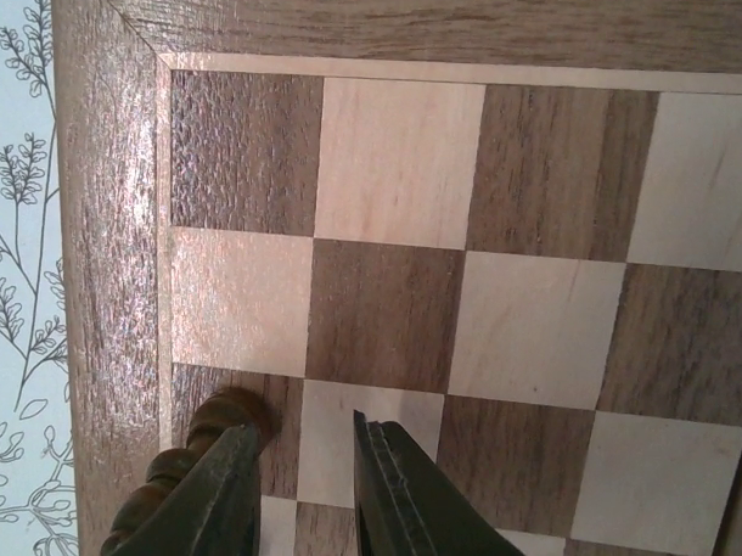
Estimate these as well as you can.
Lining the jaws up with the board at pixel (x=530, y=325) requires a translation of 4.2 centimeters right and 1.7 centimeters up.
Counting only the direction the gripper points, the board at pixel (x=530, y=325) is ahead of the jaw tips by 1.7 centimeters.
